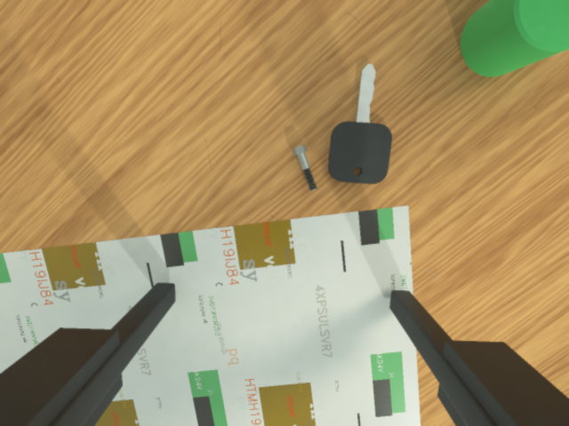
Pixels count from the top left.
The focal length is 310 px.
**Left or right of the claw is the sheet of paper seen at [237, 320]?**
Confirmed: left.

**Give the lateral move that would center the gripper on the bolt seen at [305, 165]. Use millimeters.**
Something like 11 mm right.

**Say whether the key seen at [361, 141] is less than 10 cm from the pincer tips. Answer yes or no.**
Yes.

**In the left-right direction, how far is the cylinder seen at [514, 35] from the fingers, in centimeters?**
For the cylinder seen at [514, 35]: 8.1 cm right.

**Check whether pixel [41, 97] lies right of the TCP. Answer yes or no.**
No.

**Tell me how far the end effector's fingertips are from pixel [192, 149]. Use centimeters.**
My estimate: 8.5 cm.

